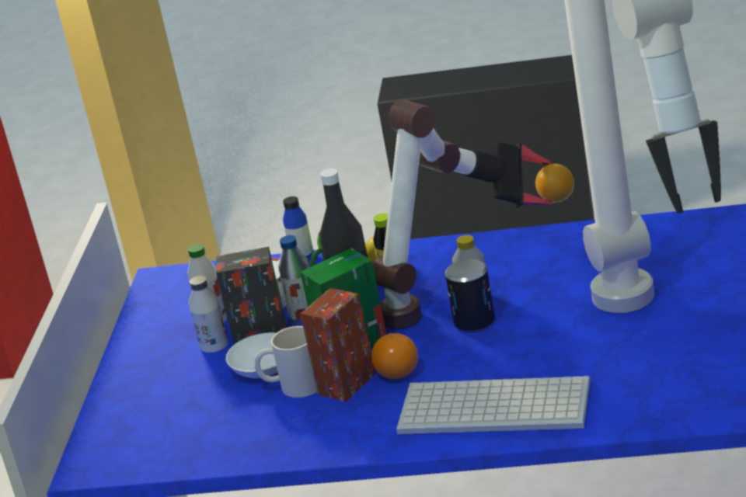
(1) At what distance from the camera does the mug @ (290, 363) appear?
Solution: 9.6 ft
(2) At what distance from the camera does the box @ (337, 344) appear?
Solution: 9.5 ft
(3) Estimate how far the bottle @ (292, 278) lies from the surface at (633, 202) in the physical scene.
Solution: 6.7 ft
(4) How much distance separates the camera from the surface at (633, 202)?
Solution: 16.2 ft
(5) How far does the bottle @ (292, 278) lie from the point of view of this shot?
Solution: 10.2 ft
